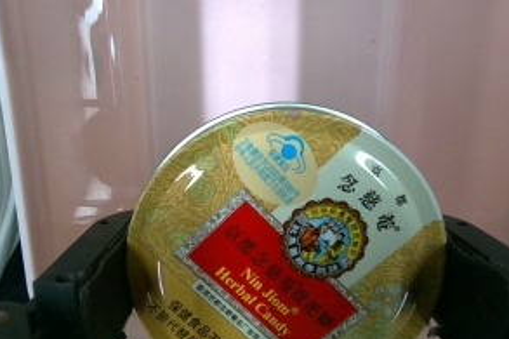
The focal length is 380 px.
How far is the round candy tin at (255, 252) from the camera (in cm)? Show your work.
Real size ≈ 6.2 cm
Edges: (129, 252), (443, 252)
Size in pixels = 443 − 129 = 314 px
Depth = focal length × real size / size in pixels = 380 × 6.2 / 314 = 7.5 cm
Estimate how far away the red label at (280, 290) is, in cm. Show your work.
Real size ≈ 3.1 cm
Edges: (216, 228), (326, 334)
Size in pixels = √((326 − 216)² + (334 − 228)²) = 153 px
Depth = focal length × real size / size in pixels = 380 × 3.1 / 153 = 7.7 cm
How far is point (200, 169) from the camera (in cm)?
6.8
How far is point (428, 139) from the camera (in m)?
0.228
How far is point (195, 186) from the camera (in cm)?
6.9
